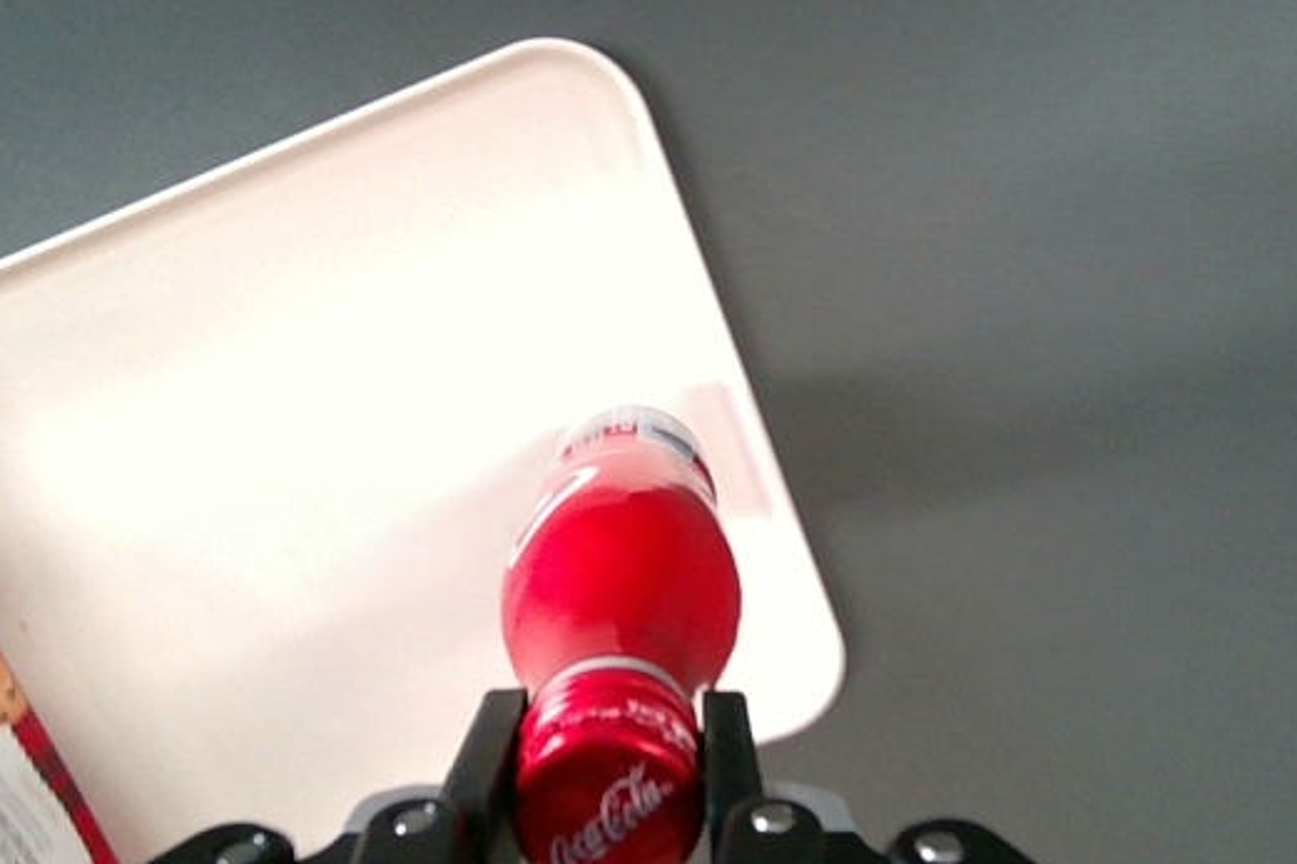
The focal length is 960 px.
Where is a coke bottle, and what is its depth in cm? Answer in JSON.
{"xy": [621, 586], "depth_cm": 16.6}
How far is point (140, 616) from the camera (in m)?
0.362
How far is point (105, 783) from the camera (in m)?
0.378
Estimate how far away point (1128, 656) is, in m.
0.360
